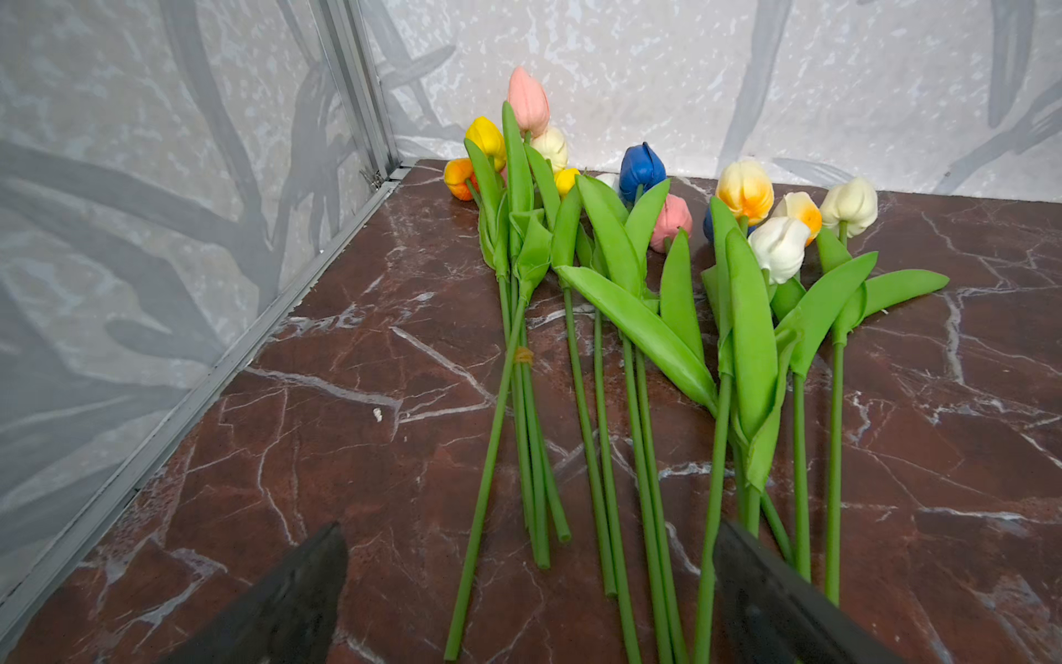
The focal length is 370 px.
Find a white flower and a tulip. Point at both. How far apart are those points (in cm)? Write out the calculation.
White flower: pixel (849, 203), depth: about 27.5 cm
Tulip: pixel (529, 102), depth: about 28.6 cm
Gap across the image: about 24.9 cm
Depth gap = 28.6 - 27.5 = 1.1 cm
Straight-line distance = sqrt(gap across the image^2 + depth gap^2) = sqrt(24.9^2 + 1.1^2) = 24.9 cm
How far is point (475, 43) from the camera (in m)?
0.366
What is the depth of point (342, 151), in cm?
40.0
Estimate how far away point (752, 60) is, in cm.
33.4
